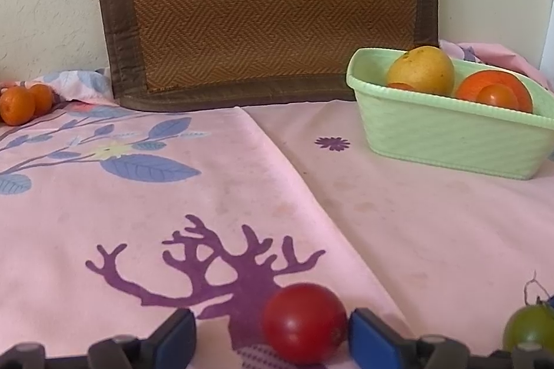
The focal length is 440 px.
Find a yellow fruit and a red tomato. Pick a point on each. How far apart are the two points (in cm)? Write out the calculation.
Yellow fruit: at (426, 67), depth ≈ 34.6 cm
Red tomato: at (302, 320), depth ≈ 14.4 cm
Offset in the image plane ≈ 20.1 cm
Depth offset = 34.6 − 14.4 = 20.2 cm
Distance = √(offset in the image plane² + depth offset²) = √(20.1² + 20.2²) = 28.5 cm
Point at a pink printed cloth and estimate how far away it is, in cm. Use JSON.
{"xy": [66, 229], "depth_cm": 21.5}
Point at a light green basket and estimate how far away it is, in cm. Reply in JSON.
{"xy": [410, 126], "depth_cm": 27.9}
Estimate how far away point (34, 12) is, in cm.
37.9
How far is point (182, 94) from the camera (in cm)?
39.7
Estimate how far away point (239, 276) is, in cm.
19.3
